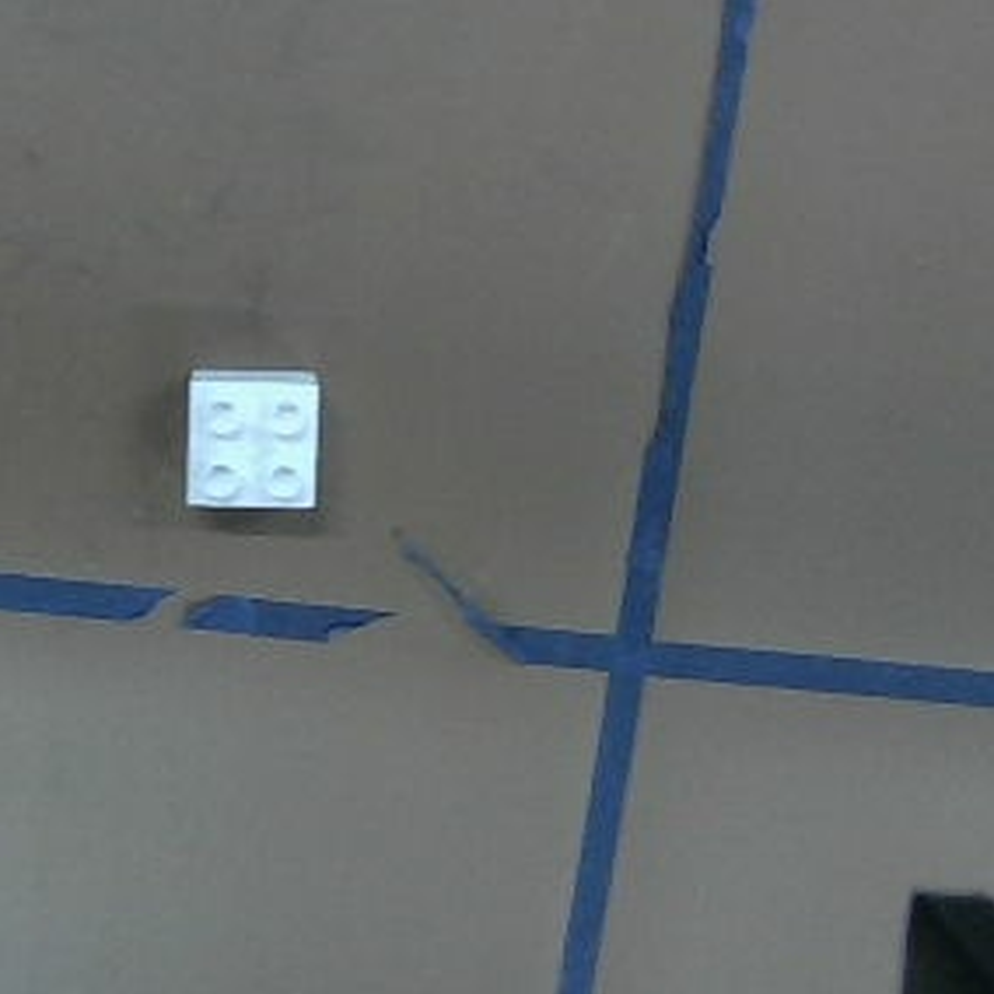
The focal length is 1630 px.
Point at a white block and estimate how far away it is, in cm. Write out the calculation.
Pixel: (253, 421)
Opposite edges: (252, 372), (252, 505)
Size in pixels = 505 - 372 = 133 px
Real size: about 3.3 cm
Distance from the camera = focal length * real size / size in pixels = 1630 * 3.3 / 133 = 40.4 cm
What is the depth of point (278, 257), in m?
0.41
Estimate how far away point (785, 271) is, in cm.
41.7
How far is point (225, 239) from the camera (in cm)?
41.2
